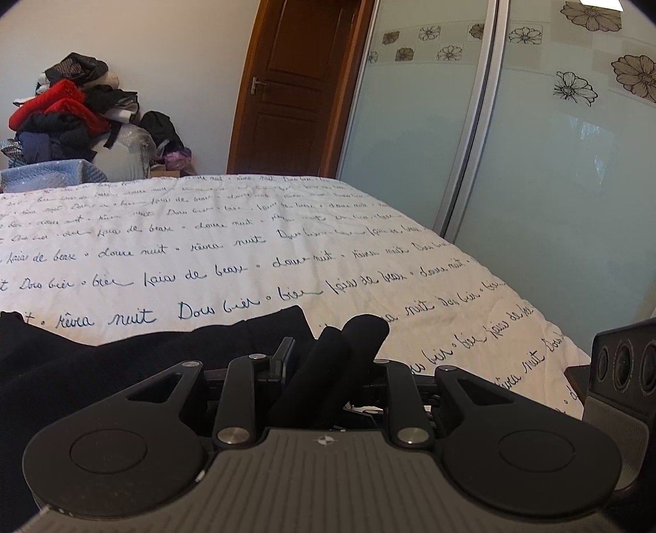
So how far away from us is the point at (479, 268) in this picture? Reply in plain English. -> The range from the camera to the point at (479, 268) is 0.431m.
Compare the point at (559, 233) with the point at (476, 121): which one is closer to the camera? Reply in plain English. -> Of the point at (559, 233) and the point at (476, 121), the one in front from the camera's view is the point at (559, 233).
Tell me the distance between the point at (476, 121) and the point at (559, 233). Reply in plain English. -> The distance from the point at (476, 121) to the point at (559, 233) is 0.420m.
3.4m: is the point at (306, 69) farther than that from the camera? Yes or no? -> no
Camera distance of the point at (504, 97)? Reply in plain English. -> The point at (504, 97) lies at roughly 0.661m from the camera.
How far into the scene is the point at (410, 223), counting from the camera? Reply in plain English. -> The camera is separated from the point at (410, 223) by 0.561m.
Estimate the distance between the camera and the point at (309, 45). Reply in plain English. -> Relative to the camera, the point at (309, 45) sits at a depth of 1.940m.
